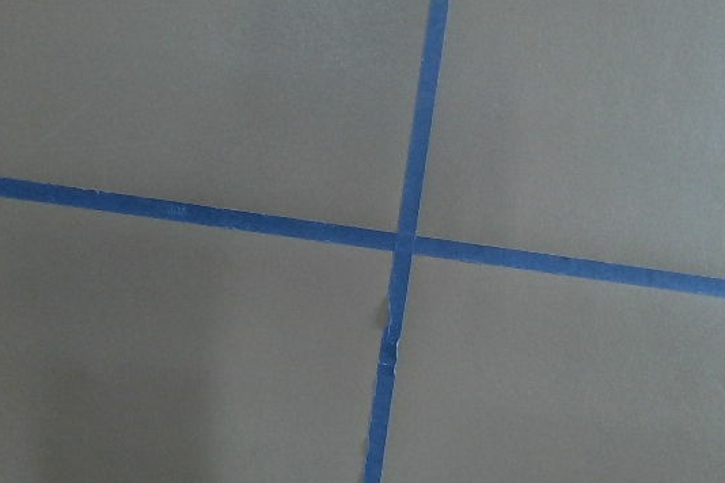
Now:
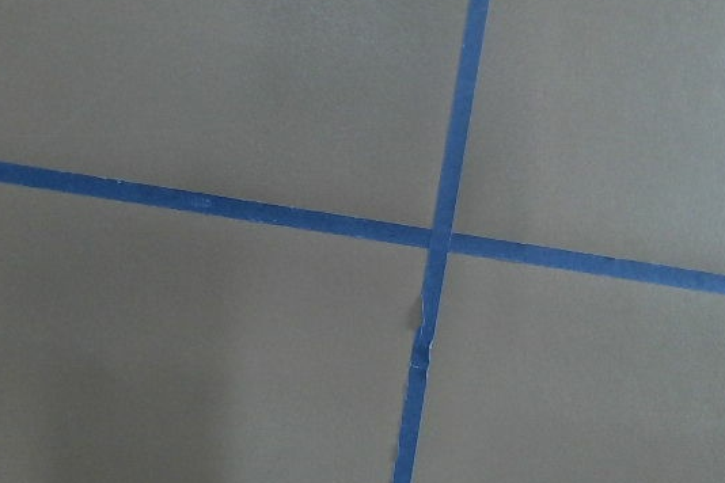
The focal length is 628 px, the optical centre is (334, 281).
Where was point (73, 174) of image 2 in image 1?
[55, 185]
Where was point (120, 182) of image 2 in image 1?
[99, 193]
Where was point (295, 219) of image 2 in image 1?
[266, 225]
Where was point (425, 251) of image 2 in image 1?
[391, 254]
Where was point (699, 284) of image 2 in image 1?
[651, 281]
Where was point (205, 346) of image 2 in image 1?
[183, 348]
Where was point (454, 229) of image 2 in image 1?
[417, 233]
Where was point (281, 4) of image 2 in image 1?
[250, 23]
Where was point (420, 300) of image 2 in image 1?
[387, 300]
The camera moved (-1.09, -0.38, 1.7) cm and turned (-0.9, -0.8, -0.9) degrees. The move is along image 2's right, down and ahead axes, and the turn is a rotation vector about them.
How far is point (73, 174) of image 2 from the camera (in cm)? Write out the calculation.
Same point in image 1: (55, 185)
Lens distortion: small
With the camera's turn undone = (55, 185) rotated by (0.9, 0.8, 0.9) degrees = (66, 171)
Shift in x = 66 - 73 = -7 px, too small to triangulate
Estimated depth ≈ 30.7 cm
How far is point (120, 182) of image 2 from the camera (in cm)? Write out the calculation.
Same point in image 1: (99, 193)
Lens distortion: small
With the camera's turn undone = (99, 193) rotated by (0.9, 0.8, 0.9) degrees = (110, 180)
Shift in x = 110 - 120 = -10 px
Pixels from centre = 110 - 334 = -224 px
Depth = (focal length * move right - pixels from centre * move ahead) / shift = (628 * (-1.09) - (-224) * 1.7) / (-10) = (-684.52 - (-380.8)) / (-10) = -303.72 / (-10) = 30.4 cm
